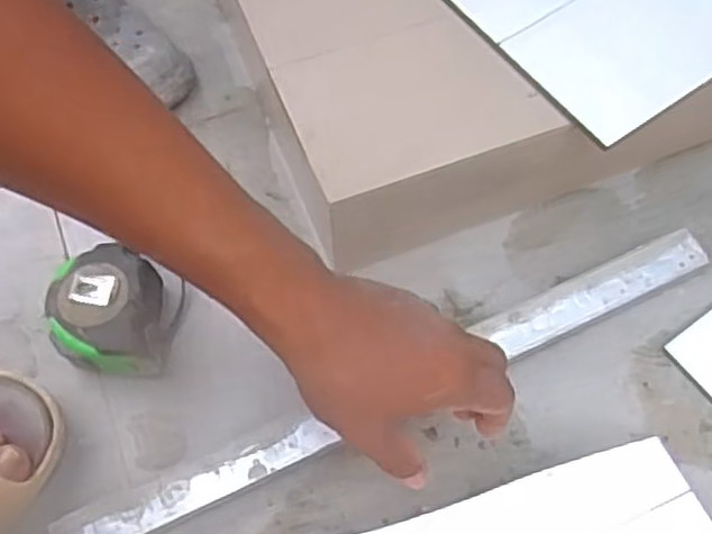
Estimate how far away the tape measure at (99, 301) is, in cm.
55.3
